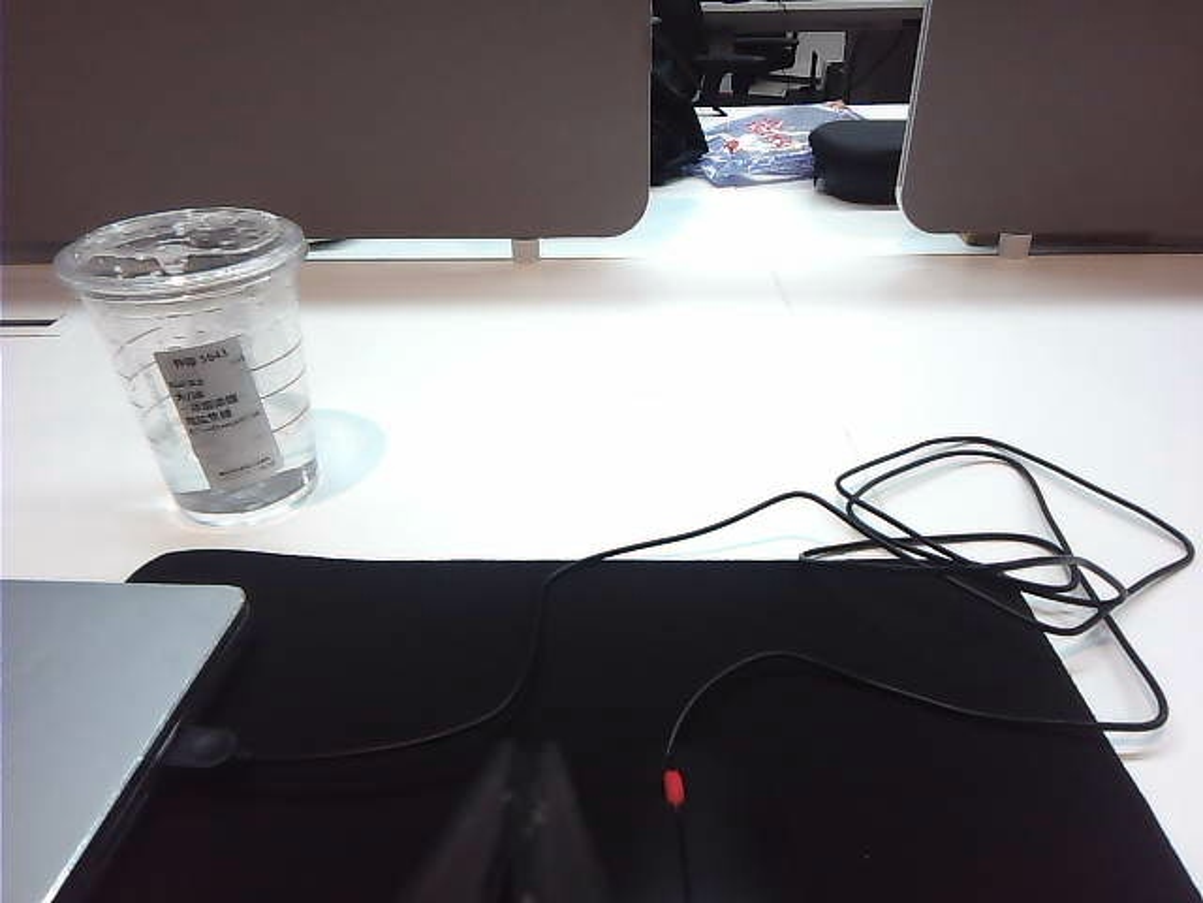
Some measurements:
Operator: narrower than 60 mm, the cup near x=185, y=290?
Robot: no
